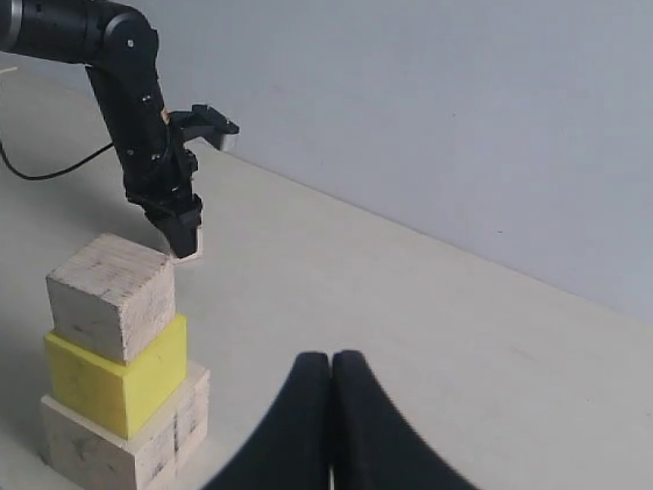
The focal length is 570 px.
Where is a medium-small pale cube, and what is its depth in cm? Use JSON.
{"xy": [111, 295], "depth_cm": 31.2}
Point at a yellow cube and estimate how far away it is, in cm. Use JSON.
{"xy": [119, 396], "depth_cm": 34.1}
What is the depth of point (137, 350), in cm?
34.0
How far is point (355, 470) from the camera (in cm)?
7.6
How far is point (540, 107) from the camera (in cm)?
61.6
